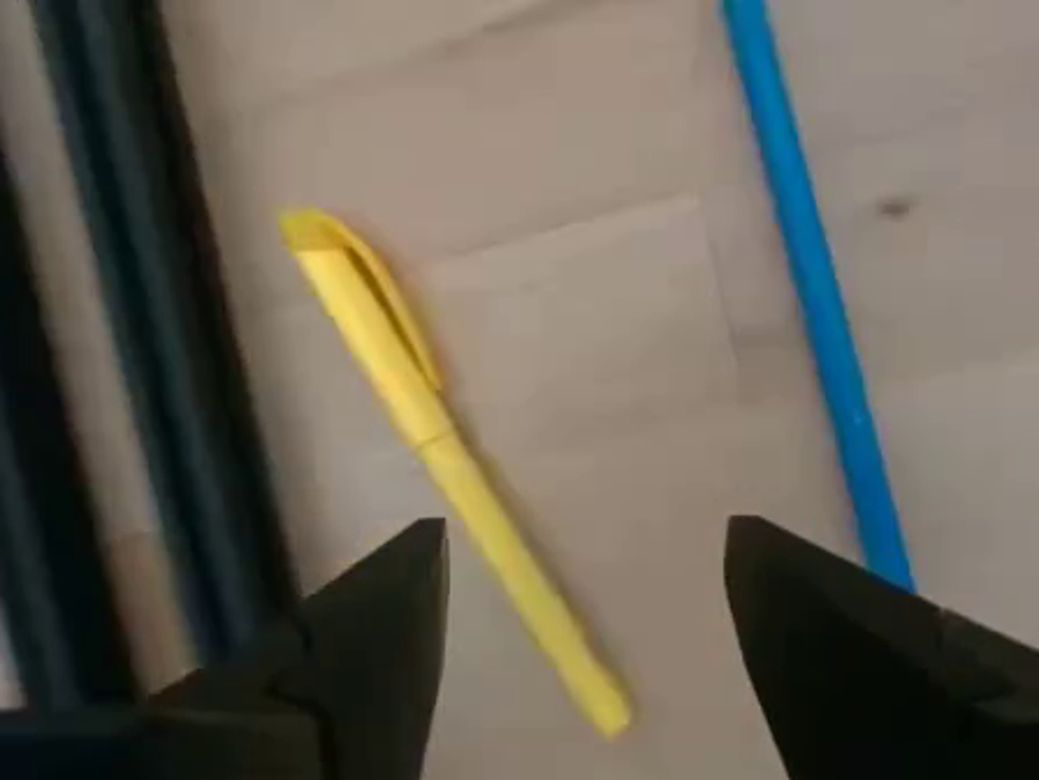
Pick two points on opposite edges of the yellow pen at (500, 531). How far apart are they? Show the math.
Actual size ~ 13.4 cm
Endpoints: (309, 209), (620, 731)
Apparent size = sqrt((620 - 309)**2 + (731 - 209)**2) = 608 px
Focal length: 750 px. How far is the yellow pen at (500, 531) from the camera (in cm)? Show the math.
Distance from the camera = focal length * actual size / apparent size = 750 * 13.4 / 608 = 16.5 cm
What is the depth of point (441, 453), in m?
0.161
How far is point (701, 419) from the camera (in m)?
0.155
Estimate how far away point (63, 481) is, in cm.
18.1
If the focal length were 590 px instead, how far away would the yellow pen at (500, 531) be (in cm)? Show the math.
Distance from the camera = focal length * actual size / apparent size = 590 * 13.4 / 608 = 13.0 cm
